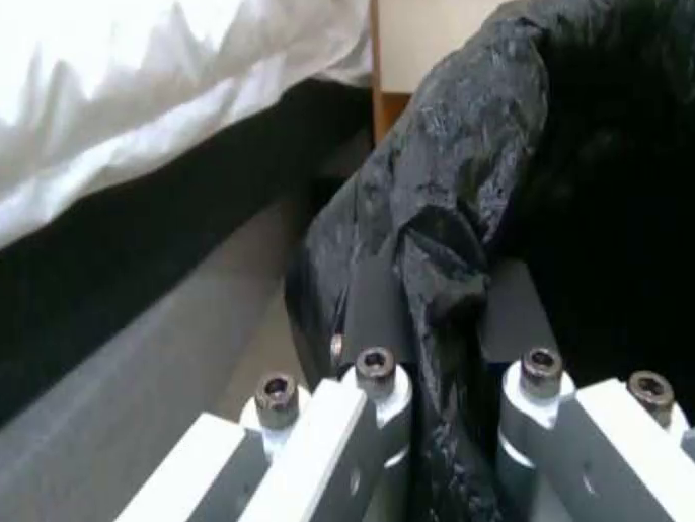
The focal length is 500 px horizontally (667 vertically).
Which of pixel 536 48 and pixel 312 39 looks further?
pixel 312 39

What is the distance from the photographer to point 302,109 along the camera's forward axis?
2.279 ft

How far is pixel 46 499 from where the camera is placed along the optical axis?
41.7 centimetres

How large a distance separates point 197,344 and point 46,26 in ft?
1.120

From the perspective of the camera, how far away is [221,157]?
0.561 metres

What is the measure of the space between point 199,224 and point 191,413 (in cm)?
17.5

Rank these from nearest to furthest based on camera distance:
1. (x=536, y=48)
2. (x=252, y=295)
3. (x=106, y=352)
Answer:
1. (x=536, y=48)
2. (x=106, y=352)
3. (x=252, y=295)

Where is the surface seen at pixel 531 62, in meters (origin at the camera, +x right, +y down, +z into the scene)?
(0.052, -0.042, 0.137)

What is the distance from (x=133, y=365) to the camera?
49.9 centimetres

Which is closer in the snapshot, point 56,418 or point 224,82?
point 56,418

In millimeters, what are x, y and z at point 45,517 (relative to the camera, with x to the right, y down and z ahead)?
(-239, 152, 417)

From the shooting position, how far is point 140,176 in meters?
0.459

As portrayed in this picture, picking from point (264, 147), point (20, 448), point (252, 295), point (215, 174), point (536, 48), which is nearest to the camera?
point (536, 48)

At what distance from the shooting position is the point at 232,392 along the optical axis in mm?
707

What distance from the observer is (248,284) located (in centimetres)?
75.3

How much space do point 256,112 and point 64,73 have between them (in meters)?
0.226

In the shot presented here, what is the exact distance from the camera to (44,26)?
326 mm

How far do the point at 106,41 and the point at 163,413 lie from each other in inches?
12.15

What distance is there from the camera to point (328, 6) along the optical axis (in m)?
0.608

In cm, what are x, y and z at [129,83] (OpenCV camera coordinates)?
(-16.4, -10.1, 38.7)

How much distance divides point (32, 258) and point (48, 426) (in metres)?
0.105

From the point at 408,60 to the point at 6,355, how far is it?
546 mm

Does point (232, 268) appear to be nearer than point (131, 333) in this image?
No
